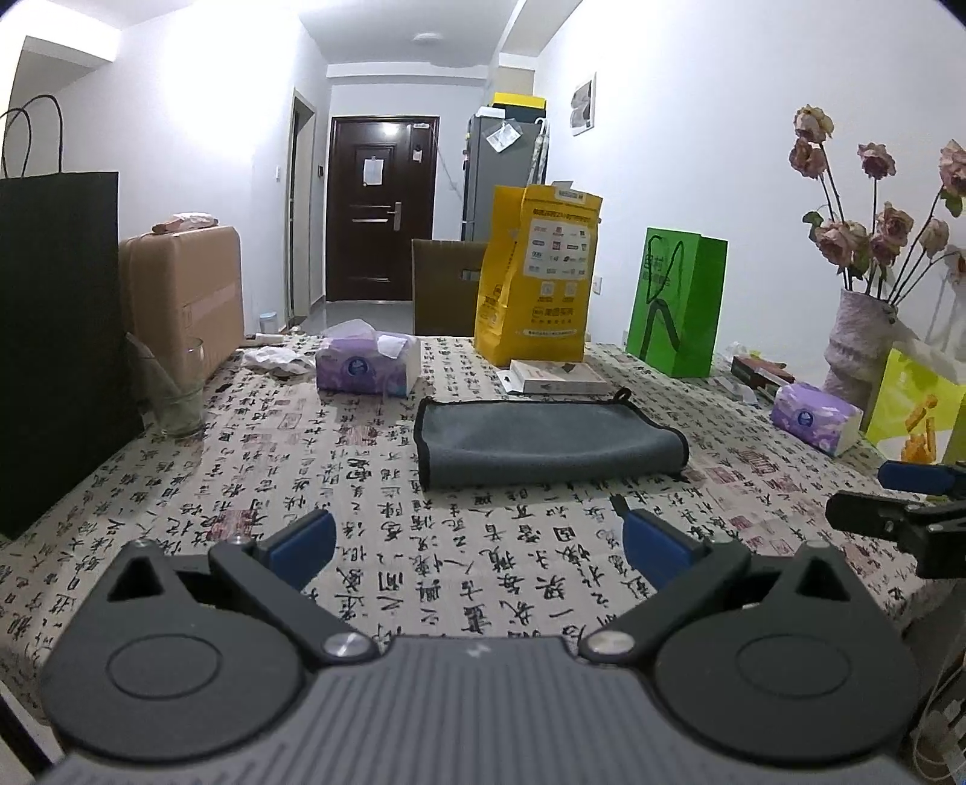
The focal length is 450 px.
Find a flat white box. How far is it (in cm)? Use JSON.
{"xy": [558, 378], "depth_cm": 65.5}
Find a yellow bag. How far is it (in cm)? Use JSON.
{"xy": [537, 275], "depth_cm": 68.5}
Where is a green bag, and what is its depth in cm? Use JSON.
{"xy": [675, 302], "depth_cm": 75.4}
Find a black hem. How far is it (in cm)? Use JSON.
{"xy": [421, 443], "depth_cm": 43.7}
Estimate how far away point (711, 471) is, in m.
0.469
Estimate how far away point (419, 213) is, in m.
4.412
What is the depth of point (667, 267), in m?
0.774
